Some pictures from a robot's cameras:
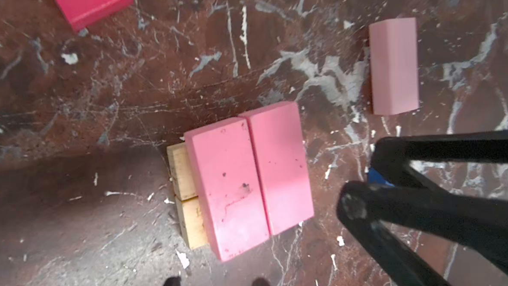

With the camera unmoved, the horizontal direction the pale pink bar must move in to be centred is left.
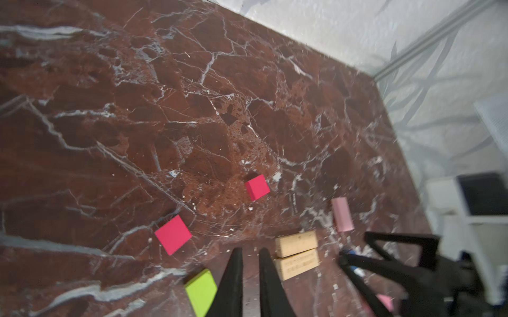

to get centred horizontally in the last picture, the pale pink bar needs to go left.
